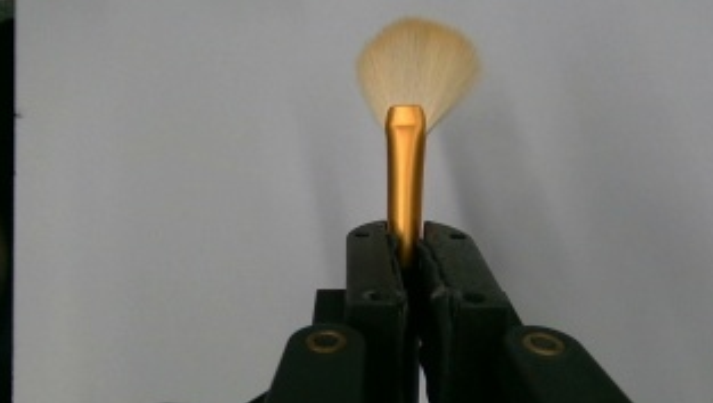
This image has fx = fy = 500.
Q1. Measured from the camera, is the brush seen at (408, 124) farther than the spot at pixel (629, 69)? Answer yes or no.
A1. No

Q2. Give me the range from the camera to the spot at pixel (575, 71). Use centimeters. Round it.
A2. The depth is 18 cm.

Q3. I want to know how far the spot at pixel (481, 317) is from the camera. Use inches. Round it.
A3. That's 3 in.

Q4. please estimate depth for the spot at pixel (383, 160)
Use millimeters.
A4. Around 173 mm.

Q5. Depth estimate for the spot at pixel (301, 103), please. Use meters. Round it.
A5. I'd estimate 0.19 m.

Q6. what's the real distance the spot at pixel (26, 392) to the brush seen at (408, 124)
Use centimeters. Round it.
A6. It comes to 16 cm.

